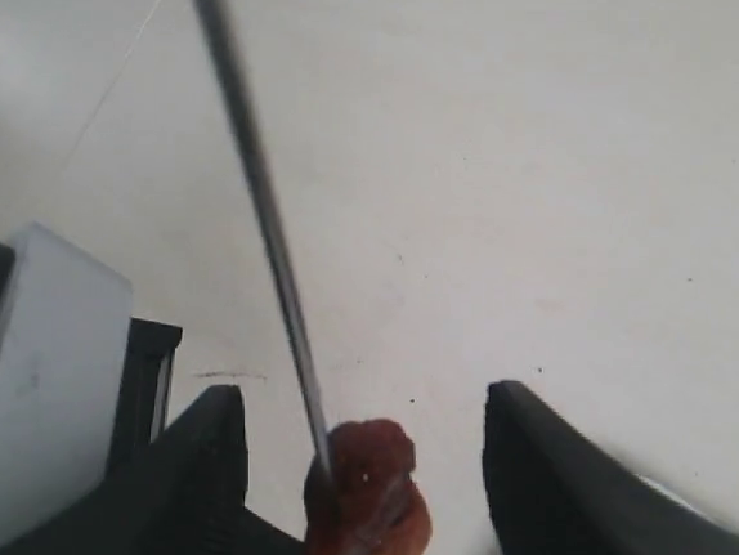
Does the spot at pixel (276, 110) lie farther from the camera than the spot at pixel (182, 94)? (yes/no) no
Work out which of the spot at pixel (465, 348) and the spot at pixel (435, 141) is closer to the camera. spot at pixel (465, 348)
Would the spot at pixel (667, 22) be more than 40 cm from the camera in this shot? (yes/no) no
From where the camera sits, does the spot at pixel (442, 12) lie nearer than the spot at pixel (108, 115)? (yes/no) yes
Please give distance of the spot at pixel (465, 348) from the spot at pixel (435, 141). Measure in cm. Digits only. 12.9
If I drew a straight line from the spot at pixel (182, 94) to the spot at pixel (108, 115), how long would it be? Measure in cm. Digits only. 12.0
